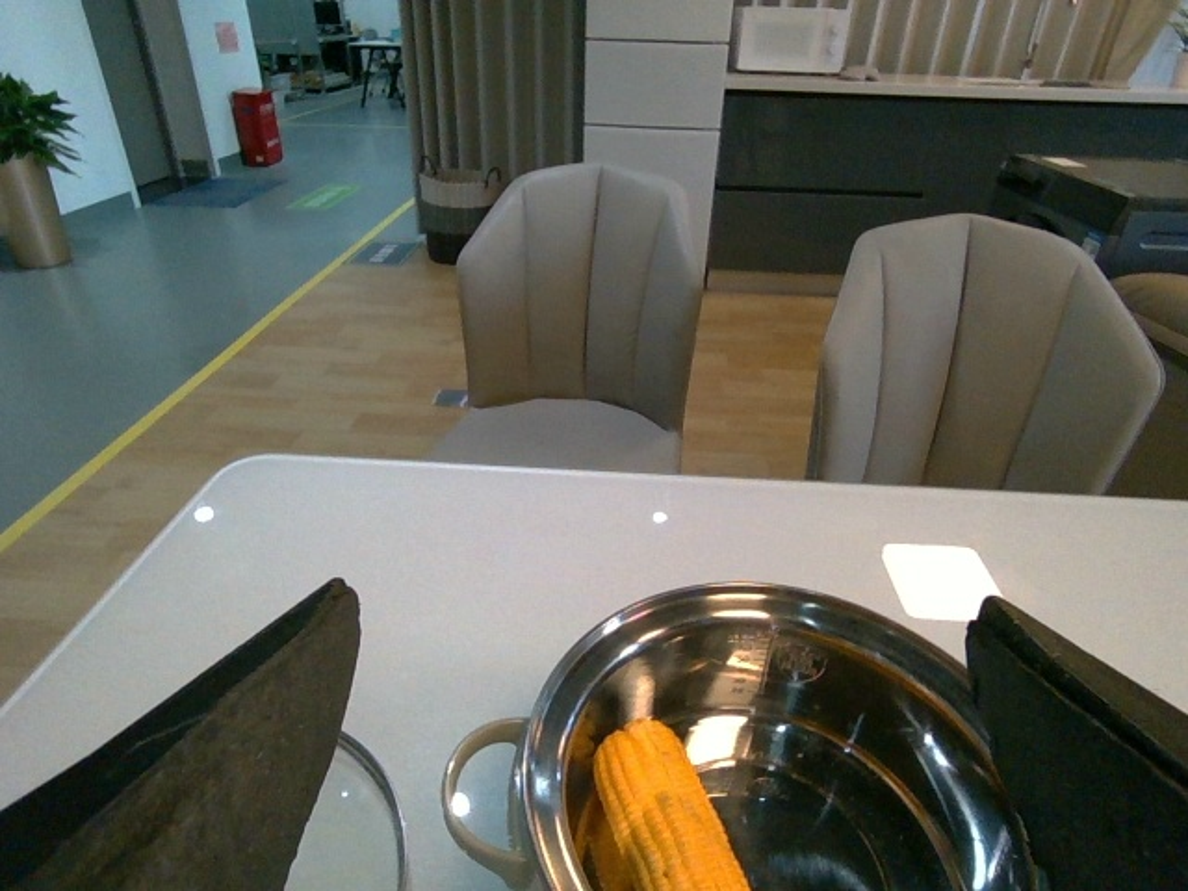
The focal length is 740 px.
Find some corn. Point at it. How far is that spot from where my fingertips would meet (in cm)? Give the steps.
Where the fingertips would meet: at (657, 613), depth ≈ 10.2 cm
Corn: at (665, 826), depth ≈ 33.4 cm
Forward = object depth - fingertip depth = 33.4 - 10.2 = 23.2 cm
Right of the fingertips ≈ 2.4 cm
Down from the fingertips ≈ 14.6 cm
Total distance = sqrt(forward^2 + right^2 + down^2) = sqrt(23.2^2 + 2.4^2 + 14.6^2) = 27.5 cm
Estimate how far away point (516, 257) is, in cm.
143.9
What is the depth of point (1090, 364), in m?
1.076
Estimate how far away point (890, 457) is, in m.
1.196
